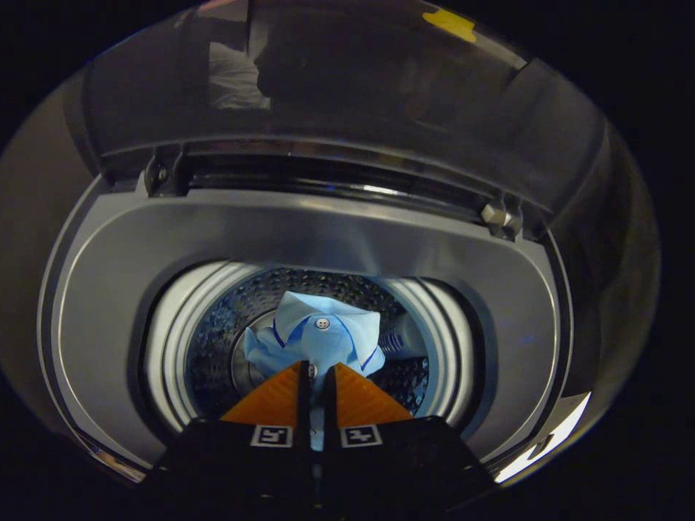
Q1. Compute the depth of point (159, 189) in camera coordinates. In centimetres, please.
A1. 11.2 centimetres

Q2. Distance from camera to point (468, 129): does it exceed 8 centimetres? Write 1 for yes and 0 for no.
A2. 1

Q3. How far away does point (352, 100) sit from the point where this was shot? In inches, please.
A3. 3.9 inches

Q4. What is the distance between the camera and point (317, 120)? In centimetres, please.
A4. 10.9 centimetres

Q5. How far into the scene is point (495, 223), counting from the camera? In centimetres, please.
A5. 16.8 centimetres

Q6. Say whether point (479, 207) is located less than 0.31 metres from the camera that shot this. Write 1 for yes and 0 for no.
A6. 1

